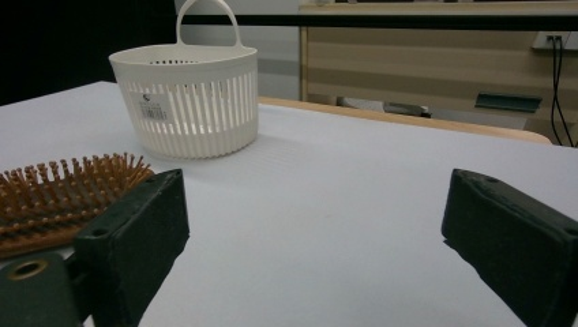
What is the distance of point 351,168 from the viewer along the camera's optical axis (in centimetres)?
29.5

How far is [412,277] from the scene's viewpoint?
0.18m

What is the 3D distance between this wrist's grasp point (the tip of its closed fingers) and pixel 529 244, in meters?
0.07

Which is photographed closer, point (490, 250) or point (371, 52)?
point (490, 250)

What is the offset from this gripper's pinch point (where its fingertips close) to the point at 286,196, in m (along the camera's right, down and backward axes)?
(-0.010, 0.022, -0.142)

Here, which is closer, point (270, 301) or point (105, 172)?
point (270, 301)

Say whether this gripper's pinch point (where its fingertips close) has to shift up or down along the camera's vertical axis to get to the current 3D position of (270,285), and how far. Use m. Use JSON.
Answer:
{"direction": "down", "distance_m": 0.066}

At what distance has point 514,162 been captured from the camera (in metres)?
0.29

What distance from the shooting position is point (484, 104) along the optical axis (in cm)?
123.5

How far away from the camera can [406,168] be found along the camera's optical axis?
292 mm

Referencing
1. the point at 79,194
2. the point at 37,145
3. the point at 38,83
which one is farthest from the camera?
the point at 38,83

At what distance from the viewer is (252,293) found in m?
0.17

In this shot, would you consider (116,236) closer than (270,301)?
Yes

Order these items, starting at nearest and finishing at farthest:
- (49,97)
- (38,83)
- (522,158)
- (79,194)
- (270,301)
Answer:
1. (270,301)
2. (79,194)
3. (522,158)
4. (49,97)
5. (38,83)

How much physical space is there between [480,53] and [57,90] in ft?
5.84

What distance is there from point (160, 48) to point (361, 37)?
1130mm

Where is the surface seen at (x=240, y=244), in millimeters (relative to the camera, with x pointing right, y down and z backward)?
(-33, 57, -206)

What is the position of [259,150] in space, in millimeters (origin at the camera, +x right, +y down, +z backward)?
(-32, -14, -334)

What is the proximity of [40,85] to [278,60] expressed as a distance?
1050 millimetres

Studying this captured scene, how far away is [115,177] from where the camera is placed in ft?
0.78

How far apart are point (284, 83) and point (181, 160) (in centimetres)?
130.6

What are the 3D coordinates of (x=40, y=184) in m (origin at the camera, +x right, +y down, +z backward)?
(-0.196, 0.017, -0.232)

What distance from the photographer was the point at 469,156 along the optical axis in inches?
12.24

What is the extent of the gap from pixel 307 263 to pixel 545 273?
141mm

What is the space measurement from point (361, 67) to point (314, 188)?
124.3 cm

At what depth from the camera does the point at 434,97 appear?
1.31 metres

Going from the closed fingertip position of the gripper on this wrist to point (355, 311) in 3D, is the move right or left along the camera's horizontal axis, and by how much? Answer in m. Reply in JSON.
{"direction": "right", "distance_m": 0.028}
